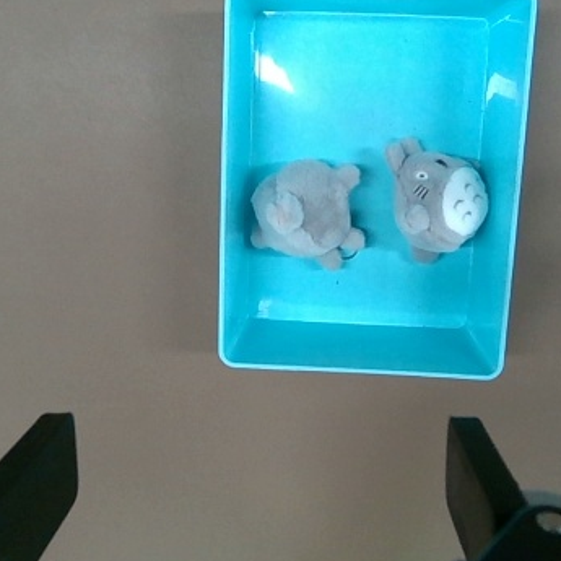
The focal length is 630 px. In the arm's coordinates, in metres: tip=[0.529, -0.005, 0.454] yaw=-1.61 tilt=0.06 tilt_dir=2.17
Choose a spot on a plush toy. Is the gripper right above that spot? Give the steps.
Plush toy: at (301, 204)
Spot straight below the gripper: (309, 230)
Error right in the image: about -0.007 m
Error up in the image: about 0.024 m
Image right, in the arm's axes = (cos(yaw), sin(yaw)) = (cos(-1.61), sin(-1.61)) = (-0.039, -0.999)
Image up, in the arm's axes = (-sin(yaw), cos(yaw)) = (0.999, -0.039)
Move = error right * image right + error up * image up = -0.007 * (-0.039, -0.999) + 0.024 * (0.999, -0.039) = (0.024, 0.006) m
Goal = tip + move = (0.529, -0.005) + (0.024, 0.006) = (0.553, 0.001) m
Length of the move = sqrt(0.024^2 + 0.006^2) = 0.025 m
Lined up (within 0.02 m)? 0.025 >= 0.02, so no
